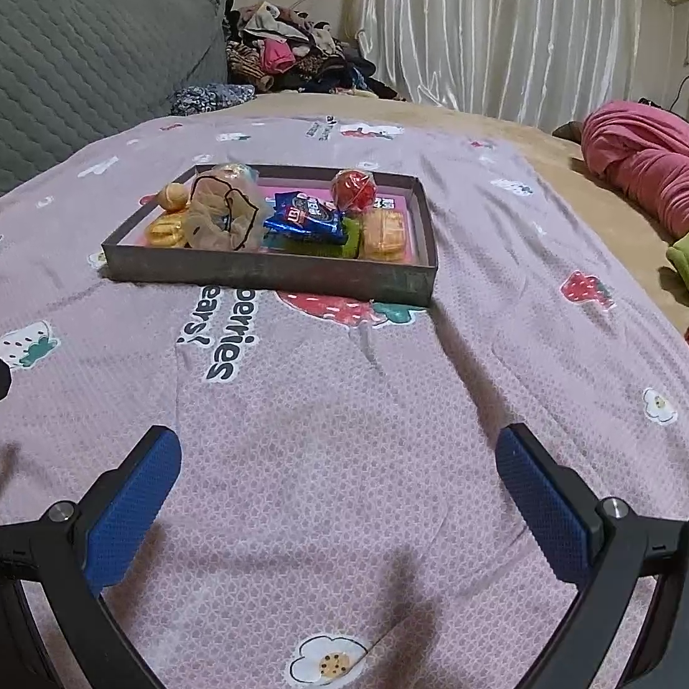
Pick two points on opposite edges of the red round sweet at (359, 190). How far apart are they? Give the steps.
True size: about 5.0 cm
Opposite edges: (330, 190), (376, 190)
Size in pixels = 376 - 330 = 46 px
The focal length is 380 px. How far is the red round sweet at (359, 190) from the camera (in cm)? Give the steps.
Depth = focal length * true size / size in pixels = 380 * 5.0 / 46 = 41.3 cm
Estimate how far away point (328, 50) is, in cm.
171.1
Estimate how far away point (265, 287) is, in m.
0.32
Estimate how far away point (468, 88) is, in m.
2.16
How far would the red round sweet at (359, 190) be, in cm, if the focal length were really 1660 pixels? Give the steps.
Depth = focal length * true size / size in pixels = 1660 * 5.0 / 46 = 180.4 cm
